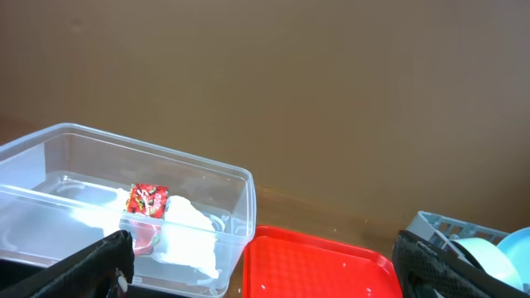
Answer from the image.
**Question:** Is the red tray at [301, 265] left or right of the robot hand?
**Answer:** right

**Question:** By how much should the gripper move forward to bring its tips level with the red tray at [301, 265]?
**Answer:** 24.3 cm in the pointing direction.

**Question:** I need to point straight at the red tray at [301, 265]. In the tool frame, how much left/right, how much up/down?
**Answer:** You'd move 5.9 cm right and 29.4 cm down.

